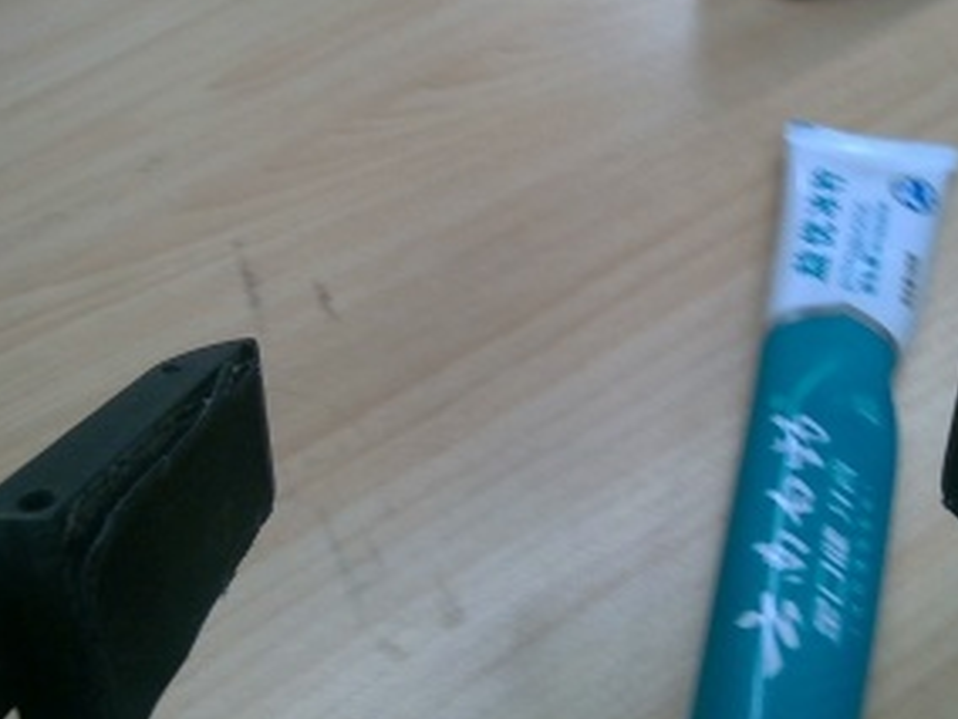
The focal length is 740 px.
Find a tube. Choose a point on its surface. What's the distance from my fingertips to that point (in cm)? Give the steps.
Where the fingertips would meet: at (589, 373), depth ≈ 11.4 cm
Tube: at (804, 511), depth ≈ 15.1 cm
Forward = object depth - fingertip depth = 15.1 - 11.4 = 3.7 cm
Right of the fingertips ≈ 4.8 cm
Down from the fingertips ≈ 3.1 cm
Straight-line distance = √(forward² + right² + down²) = √(3.7² + 4.8² + 3.1²) = 6.8 cm
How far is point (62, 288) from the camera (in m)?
0.248
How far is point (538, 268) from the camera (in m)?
0.220
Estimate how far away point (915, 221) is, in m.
0.191
